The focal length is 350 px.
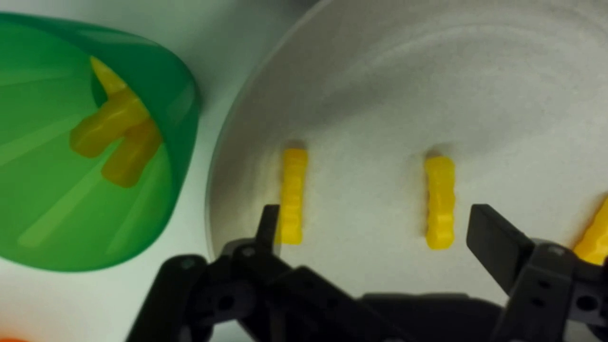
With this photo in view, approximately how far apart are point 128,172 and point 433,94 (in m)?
0.139

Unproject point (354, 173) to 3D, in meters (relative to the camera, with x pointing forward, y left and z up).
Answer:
(0.179, -0.025, -0.001)

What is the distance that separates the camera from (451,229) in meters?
0.179

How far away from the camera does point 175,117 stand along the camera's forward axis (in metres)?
0.109

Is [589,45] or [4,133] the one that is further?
[589,45]

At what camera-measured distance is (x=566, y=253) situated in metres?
0.114

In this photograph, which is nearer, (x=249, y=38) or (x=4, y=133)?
(x=4, y=133)

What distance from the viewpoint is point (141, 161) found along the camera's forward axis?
14.8 centimetres

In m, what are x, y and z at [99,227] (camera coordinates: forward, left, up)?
(0.128, 0.076, -0.020)

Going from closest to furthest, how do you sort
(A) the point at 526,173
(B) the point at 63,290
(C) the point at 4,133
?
(C) the point at 4,133 < (A) the point at 526,173 < (B) the point at 63,290

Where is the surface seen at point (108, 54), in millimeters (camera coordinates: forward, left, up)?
(92, 52, 31)

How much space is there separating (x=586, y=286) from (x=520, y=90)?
0.090 m

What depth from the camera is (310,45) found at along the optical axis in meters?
0.135

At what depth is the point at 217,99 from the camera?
6.57 inches

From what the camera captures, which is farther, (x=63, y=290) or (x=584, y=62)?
(x=63, y=290)

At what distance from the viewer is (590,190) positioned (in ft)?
0.602

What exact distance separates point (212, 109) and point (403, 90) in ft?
0.297

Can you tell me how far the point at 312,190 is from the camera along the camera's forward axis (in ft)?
0.602

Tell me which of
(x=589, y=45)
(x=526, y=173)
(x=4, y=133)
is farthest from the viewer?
(x=526, y=173)

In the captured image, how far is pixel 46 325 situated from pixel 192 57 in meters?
0.212

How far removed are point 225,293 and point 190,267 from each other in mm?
15

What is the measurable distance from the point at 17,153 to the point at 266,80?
9.5cm

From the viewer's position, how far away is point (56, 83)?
0.138 metres
